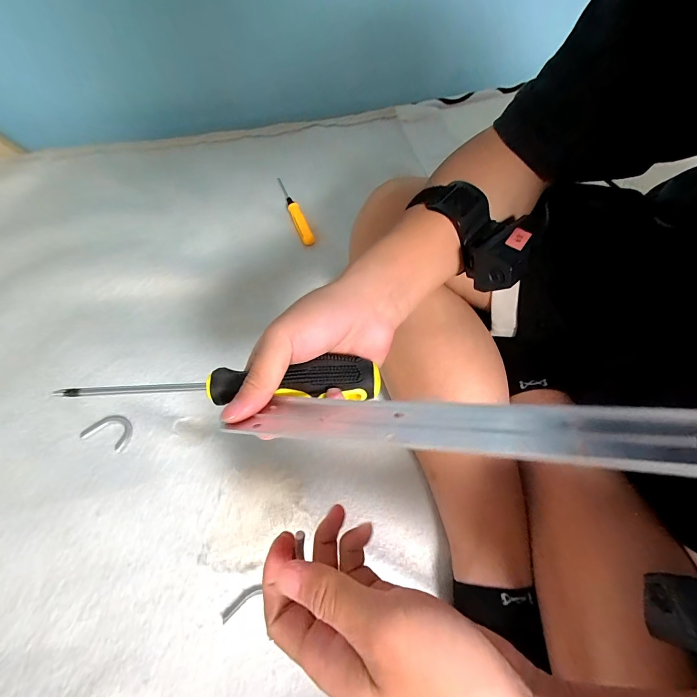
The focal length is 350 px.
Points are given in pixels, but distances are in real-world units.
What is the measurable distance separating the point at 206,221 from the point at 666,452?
51.1 cm

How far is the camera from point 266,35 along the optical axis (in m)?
0.357

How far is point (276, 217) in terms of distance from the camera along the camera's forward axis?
1.624 feet

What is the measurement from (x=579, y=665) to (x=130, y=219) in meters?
0.648

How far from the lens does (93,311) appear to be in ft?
1.362

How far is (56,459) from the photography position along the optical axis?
33.4 centimetres

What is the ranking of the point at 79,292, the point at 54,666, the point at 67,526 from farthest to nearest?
the point at 79,292, the point at 67,526, the point at 54,666

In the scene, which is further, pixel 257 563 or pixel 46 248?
pixel 46 248

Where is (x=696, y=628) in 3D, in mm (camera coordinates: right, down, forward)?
(159, 128, 159)

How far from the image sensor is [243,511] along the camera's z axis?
0.321 m

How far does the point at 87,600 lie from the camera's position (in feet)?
0.942

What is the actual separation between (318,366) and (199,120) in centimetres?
48.5

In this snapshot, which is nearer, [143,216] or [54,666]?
[54,666]

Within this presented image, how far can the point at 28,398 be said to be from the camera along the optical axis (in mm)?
370

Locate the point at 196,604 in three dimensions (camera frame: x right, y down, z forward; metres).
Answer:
(-0.125, 0.211, 0.288)

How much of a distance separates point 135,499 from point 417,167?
1.930ft

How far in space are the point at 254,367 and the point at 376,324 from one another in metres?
0.081

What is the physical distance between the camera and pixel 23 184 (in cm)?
50.0

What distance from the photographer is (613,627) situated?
0.216 m

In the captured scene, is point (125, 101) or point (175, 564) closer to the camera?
point (175, 564)

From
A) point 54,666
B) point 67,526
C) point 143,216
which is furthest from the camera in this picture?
point 143,216

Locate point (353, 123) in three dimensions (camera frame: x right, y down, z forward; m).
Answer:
(0.007, -0.363, 0.561)

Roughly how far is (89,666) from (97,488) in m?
0.132
